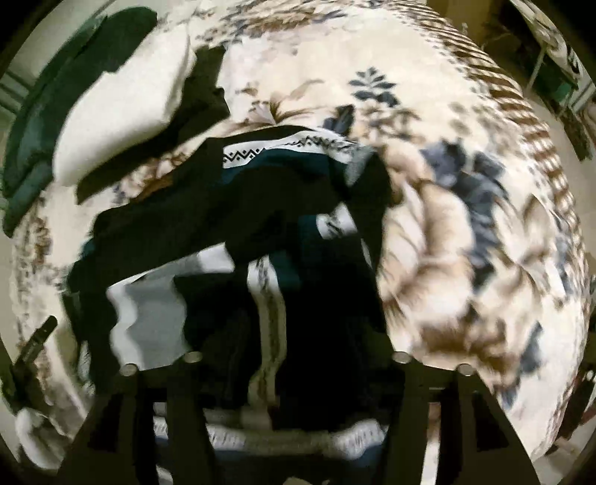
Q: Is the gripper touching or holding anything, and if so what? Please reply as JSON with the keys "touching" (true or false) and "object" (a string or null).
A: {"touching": true, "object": "dark patterned garment"}
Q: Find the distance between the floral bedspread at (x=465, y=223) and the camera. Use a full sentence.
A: The depth at the floral bedspread at (x=465, y=223) is 16.9 cm.
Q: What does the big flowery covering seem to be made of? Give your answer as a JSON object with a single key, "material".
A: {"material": "soft fabric"}
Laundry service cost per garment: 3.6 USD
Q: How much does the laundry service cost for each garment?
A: 3.6 USD
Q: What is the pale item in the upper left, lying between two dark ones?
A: a folded white cloth or garment
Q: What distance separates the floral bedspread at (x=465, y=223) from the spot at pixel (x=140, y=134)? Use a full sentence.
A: The Euclidean distance from the floral bedspread at (x=465, y=223) to the spot at pixel (x=140, y=134) measures 36.1 cm.
